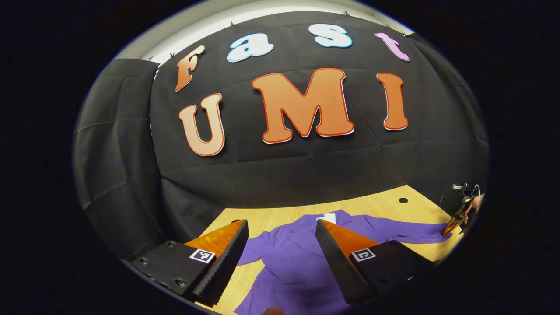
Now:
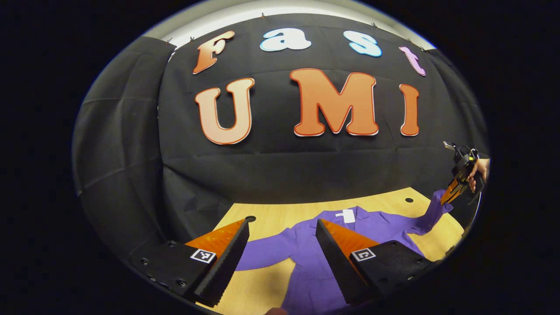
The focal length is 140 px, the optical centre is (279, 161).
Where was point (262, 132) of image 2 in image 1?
[235, 142]
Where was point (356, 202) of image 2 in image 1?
[343, 204]
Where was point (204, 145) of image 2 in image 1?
[191, 157]
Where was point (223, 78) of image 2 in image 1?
[199, 94]
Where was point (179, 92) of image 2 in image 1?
[165, 110]
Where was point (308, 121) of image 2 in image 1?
[274, 128]
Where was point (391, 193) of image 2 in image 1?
[383, 193]
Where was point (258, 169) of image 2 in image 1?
[239, 176]
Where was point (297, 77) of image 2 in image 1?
[259, 85]
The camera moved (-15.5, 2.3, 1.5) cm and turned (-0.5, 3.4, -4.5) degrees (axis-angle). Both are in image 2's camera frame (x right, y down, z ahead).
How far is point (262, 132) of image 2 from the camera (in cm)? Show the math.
Same point in image 1: (235, 142)
Lens distortion: small
With the camera's turn undone = (235, 142) rotated by (0.5, -3.4, 4.5) degrees = (227, 137)
Shift in x = 227 - 262 = -35 px
Pixels from centre = 227 - 279 = -52 px
Depth = (focal length * move right - pixels from centre * move ahead) / shift = (140 * (-15.5) - (-52) * 1.5) / (-35) = (-2170 - (-78)) / (-35) = -2092 / (-35) = 59.8 cm
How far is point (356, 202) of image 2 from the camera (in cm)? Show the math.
Same point in image 1: (343, 204)
Lens distortion: too large to triangulate
Depth ~ 65.5 cm
